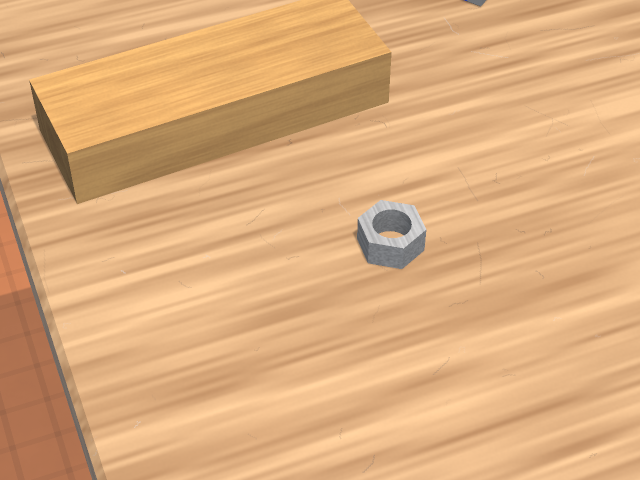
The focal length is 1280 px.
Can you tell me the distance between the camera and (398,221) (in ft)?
1.131

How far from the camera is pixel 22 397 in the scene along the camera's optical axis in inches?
57.82

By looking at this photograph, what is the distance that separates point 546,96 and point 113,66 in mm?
129

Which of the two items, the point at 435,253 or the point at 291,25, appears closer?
the point at 435,253

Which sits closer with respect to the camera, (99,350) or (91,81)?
(99,350)

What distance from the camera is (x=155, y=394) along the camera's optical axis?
31.1cm

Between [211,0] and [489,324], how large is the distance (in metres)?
0.157

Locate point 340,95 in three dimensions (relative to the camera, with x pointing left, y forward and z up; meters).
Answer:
(-0.006, 0.373, 0.042)

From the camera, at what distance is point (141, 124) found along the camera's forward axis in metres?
0.349

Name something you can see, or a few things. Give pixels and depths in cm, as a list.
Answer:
- block (209, 94): 35.7 cm

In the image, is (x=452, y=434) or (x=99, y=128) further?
(x=99, y=128)

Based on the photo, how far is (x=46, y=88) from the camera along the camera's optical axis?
0.359 meters

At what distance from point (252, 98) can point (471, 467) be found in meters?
0.123

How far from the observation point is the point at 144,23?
0.410 meters

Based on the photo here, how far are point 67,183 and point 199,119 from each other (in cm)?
4.2

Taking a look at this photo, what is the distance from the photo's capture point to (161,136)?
352 mm

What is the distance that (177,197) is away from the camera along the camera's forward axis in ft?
1.171

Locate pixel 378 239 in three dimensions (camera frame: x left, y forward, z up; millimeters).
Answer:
(-15, 335, 0)
